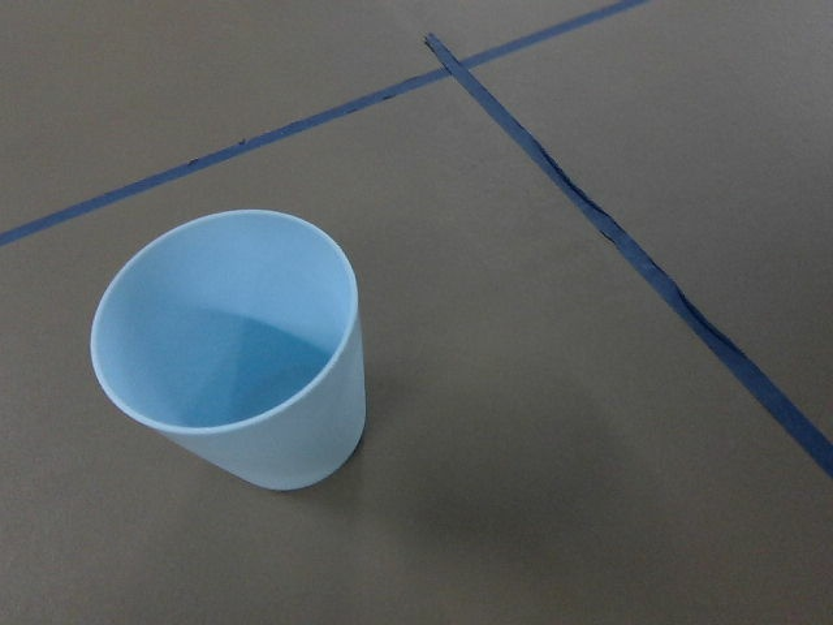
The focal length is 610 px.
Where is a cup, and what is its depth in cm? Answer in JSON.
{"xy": [227, 332], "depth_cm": 22.0}
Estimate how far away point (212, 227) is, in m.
0.191
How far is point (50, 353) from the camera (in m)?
0.276
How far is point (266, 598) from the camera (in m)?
0.211
